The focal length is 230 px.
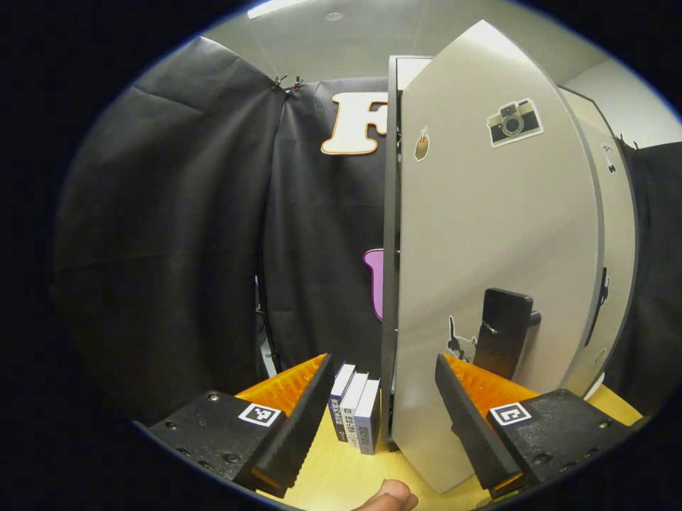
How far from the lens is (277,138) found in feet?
2.193

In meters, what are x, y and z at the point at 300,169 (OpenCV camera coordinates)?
(-0.142, -0.309, 0.678)

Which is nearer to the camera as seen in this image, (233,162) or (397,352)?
(397,352)

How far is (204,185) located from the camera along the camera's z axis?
1.435ft

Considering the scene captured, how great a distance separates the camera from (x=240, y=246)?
1.881 ft

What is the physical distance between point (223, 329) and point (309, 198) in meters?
0.491

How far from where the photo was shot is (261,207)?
0.643 metres

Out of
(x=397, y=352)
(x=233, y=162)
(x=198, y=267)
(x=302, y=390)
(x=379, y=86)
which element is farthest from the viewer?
(x=379, y=86)

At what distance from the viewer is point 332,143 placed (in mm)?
631

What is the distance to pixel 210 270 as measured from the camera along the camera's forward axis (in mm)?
474

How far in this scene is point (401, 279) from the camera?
0.966 feet

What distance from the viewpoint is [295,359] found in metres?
0.699

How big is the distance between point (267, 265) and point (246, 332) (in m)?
0.237

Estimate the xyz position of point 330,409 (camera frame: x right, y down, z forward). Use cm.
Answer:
(-4.7, 40.8, 41.8)

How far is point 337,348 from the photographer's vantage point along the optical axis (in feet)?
2.365

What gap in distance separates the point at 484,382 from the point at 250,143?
74.8cm

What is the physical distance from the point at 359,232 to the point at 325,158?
0.291 m

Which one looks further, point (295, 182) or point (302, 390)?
point (295, 182)

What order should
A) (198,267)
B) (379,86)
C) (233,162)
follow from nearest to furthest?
(198,267), (233,162), (379,86)

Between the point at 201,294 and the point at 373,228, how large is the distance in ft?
1.644

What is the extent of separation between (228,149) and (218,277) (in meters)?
0.369

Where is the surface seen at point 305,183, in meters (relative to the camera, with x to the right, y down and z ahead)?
(-0.120, -0.255, 0.678)

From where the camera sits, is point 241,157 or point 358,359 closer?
point 241,157
